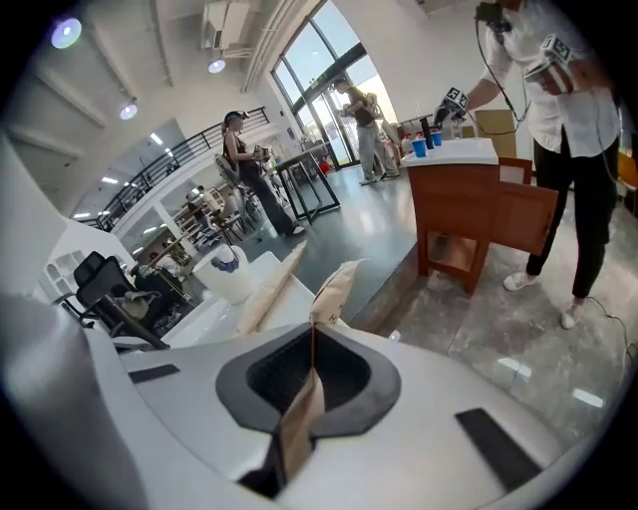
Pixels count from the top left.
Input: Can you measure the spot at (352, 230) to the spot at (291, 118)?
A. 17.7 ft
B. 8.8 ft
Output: A
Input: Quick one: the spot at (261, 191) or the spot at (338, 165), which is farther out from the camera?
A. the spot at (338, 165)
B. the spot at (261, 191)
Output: A
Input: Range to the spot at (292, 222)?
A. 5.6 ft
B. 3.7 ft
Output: A
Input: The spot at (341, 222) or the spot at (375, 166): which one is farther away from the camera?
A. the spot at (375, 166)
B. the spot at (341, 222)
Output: A
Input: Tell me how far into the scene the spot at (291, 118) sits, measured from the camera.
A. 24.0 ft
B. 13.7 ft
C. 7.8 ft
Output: B
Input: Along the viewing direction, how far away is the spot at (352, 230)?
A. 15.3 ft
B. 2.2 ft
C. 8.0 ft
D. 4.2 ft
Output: D
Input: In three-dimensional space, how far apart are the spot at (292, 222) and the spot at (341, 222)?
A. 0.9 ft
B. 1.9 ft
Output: B
